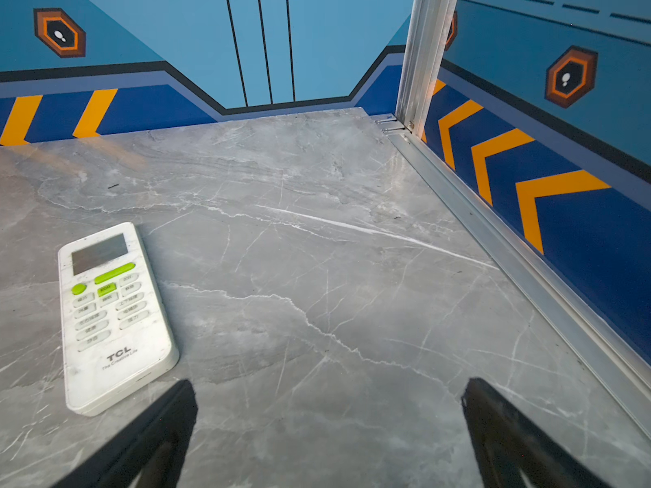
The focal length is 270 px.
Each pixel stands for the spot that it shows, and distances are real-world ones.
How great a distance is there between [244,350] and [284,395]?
4.0cm

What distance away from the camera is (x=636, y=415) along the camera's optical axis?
165 millimetres

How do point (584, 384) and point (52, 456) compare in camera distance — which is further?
point (584, 384)

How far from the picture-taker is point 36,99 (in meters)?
0.34

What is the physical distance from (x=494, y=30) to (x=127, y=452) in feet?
1.45

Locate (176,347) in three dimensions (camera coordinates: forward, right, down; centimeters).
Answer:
(18.6, -9.9, 6.4)

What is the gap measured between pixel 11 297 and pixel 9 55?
0.916 feet

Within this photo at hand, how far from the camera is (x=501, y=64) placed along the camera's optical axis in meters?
0.31

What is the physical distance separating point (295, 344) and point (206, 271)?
0.323 feet

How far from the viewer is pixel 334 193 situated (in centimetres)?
29.9

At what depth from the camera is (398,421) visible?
0.16 meters

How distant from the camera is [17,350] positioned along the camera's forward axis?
0.19 meters

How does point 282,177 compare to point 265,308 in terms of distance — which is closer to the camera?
point 265,308

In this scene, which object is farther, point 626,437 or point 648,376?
point 648,376

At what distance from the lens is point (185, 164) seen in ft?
1.09

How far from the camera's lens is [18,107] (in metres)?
0.34

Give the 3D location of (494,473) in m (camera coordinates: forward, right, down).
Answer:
(0.080, 0.049, 0.062)
